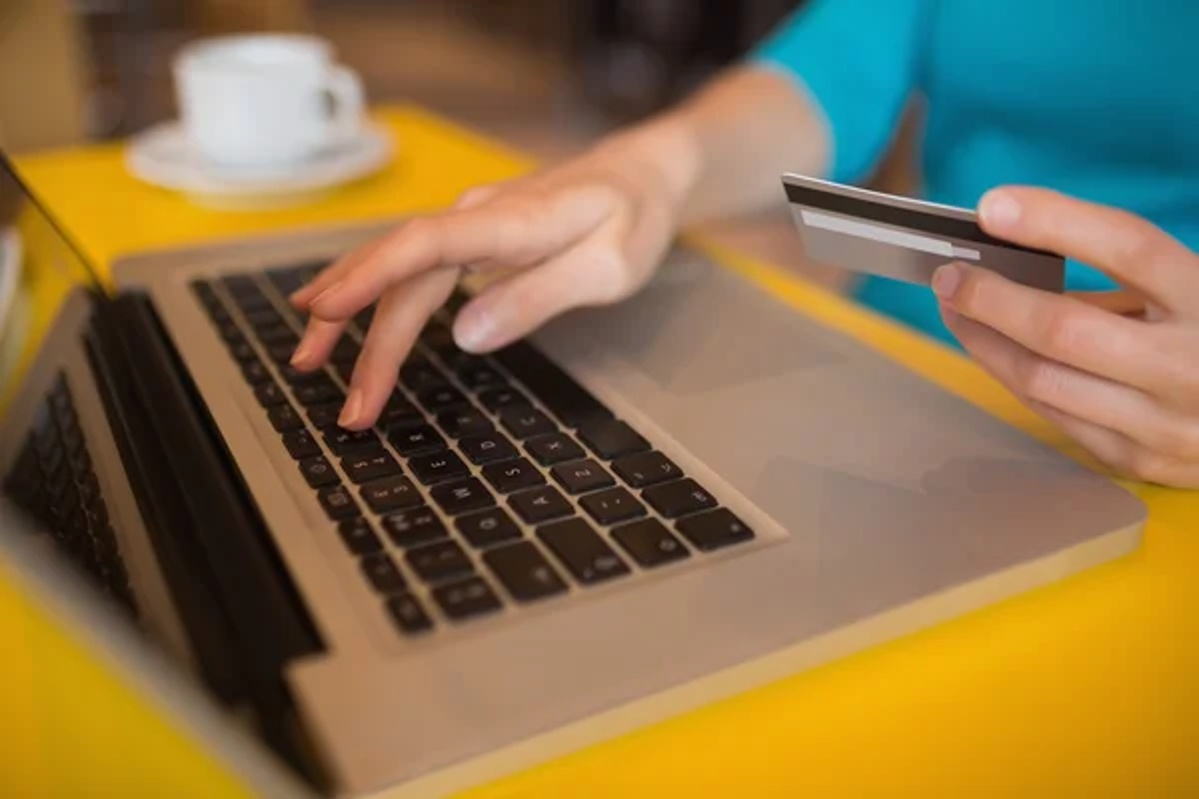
Give the depth of the white saucer at <252, 180> relative to the camera. Give it in mm.
Answer: Approximately 862 mm.
is the laptop keyboard at <464, 466> further away than 900 mm from cam
Reply YES or NO.
Answer: NO.
Given 1900 mm, is the white coffee cup at <264, 98> nearer the camera than that? Reply YES or NO.
Answer: YES.
Which is the closer of the two, point <610, 384> or point <880, 536>?
Answer: Point <880, 536>.
Find the distance between the white saucer at <252, 180> and the laptop keyboard at <464, 466>. Give it in mm.
Answer: Approximately 377 mm.
What's the z-distance of point <808, 460> from the camera (mm)?
Answer: Approximately 550 mm.
Camera-to-credit card at <906, 236> range (mm)?
Answer: Approximately 531 mm.
depth of point <954, 490>
Give it in mm.
Answer: Approximately 536 mm.
